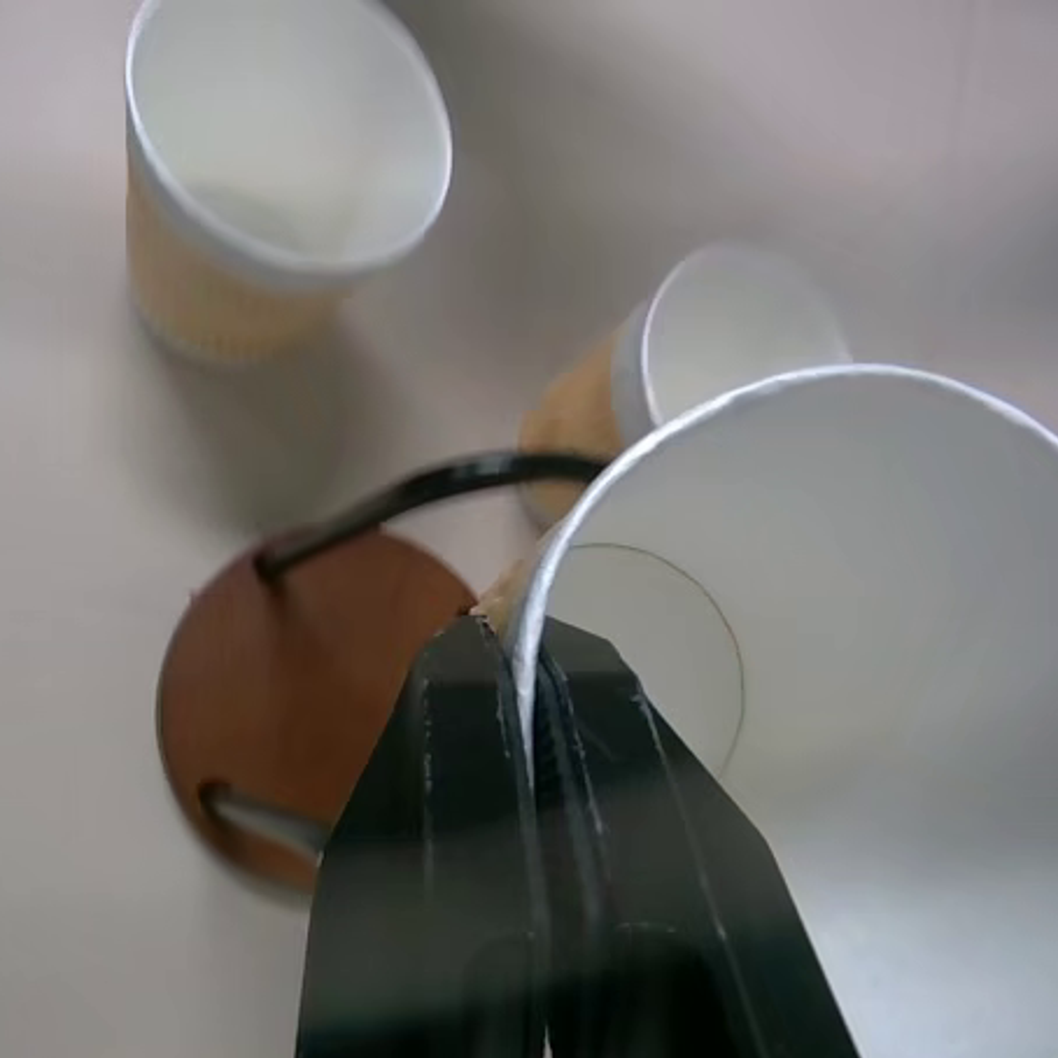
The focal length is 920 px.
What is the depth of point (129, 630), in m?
0.256
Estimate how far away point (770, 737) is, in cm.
15.6
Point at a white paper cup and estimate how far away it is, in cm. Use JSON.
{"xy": [348, 157], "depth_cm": 23.4}
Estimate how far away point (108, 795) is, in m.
0.246
